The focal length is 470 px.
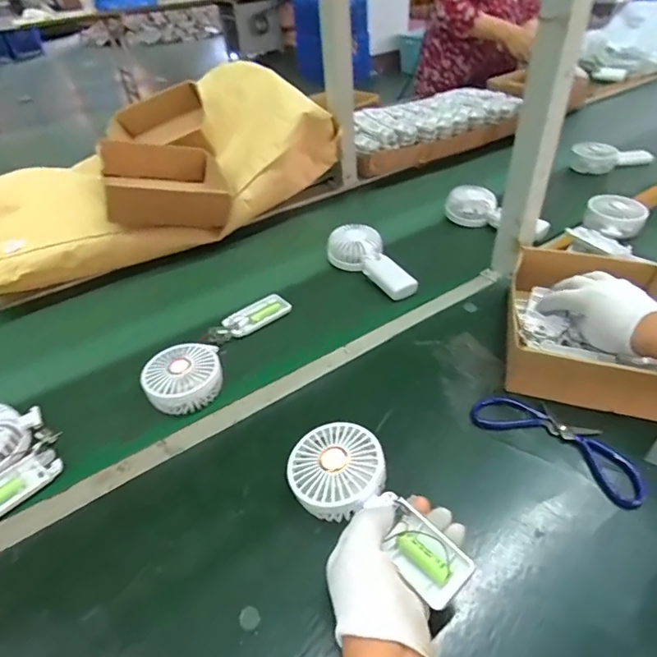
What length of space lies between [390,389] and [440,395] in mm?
59

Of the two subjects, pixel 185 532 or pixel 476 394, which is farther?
pixel 476 394

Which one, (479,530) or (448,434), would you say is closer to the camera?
(479,530)

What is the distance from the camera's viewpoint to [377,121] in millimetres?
1038

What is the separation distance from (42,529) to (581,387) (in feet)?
1.838

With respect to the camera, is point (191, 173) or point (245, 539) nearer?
point (245, 539)

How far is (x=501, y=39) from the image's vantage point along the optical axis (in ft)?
4.686

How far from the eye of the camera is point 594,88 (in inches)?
58.51

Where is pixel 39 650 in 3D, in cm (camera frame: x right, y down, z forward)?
(-22.4, 25.1, 36.4)

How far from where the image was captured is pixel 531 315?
605 mm

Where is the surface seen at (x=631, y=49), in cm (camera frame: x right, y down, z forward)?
(106.7, -98.3, 165.0)

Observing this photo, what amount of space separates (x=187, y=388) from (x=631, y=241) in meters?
0.734

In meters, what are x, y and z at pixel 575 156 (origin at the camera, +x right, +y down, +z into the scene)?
(0.512, -0.357, 0.971)

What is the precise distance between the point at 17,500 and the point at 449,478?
1.426 feet

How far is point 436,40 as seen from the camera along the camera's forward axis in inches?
58.17

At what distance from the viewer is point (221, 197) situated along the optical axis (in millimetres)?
794

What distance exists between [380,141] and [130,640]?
92.4cm

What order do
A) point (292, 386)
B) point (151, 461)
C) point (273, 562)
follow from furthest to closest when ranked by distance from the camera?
1. point (292, 386)
2. point (151, 461)
3. point (273, 562)

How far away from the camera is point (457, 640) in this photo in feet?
1.214

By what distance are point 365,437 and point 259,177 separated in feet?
1.903

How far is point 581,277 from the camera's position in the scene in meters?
0.579

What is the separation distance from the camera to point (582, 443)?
1.593ft

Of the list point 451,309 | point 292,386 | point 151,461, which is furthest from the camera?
point 451,309
